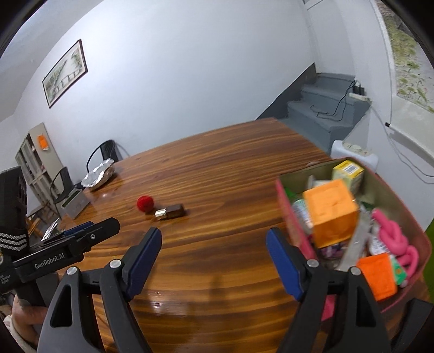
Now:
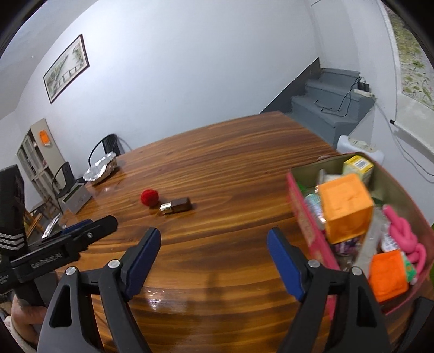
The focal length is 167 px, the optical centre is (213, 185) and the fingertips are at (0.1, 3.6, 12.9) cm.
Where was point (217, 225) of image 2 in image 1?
[210, 230]
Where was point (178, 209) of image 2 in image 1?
[173, 215]
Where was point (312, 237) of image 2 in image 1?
[299, 241]
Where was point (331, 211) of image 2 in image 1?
[315, 216]
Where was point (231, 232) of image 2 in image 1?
[223, 237]
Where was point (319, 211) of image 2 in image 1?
[307, 216]
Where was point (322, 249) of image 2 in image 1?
[307, 253]
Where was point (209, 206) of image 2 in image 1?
[202, 212]
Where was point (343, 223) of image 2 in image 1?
[328, 228]
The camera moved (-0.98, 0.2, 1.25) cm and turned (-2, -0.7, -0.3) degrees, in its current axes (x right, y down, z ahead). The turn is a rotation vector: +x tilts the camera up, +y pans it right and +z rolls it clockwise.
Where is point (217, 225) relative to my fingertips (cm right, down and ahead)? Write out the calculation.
Match in image 1: (210, 230)
Lens distortion: small
With the camera's turn undone = (210, 230) rotated by (2, 0.7, 0.3) degrees = (212, 224)
Disparity in x = 212 - 217 = -5 px, too small to triangulate
Estimated depth ≈ 27.0 cm
Right of the camera ≈ 0.8 cm
Down from the camera ≈ 6.5 cm
Offset = (right, down, depth) - fingertips = (0.8, 6.5, 27.0) - (0.1, 3.6, 12.9) = (0.7, 2.9, 14.1) cm
Between the fingers? no
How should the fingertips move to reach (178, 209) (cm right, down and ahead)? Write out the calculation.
Match in image 1: (173, 215)
Lens distortion: small
With the camera's turn undone = (173, 215) rotated by (2, 0.7, 0.3) degrees = (175, 209)
Disparity in x = 175 - 178 = -3 px, too small to triangulate
Estimated depth ≈ 31.5 cm
Right of the camera = (x - centre x) × depth / focal length = (178 - 213) × 31.5 / 167 = -6.6 cm
Down from the camera = (y - centre y) × depth / focal length = (209 - 185) × 31.5 / 167 = 4.5 cm
Offset = (right, down, depth) - fingertips = (-6.6, 4.5, 31.5) - (0.1, 3.6, 12.9) = (-6.7, 0.9, 18.6) cm
Between the fingers? no
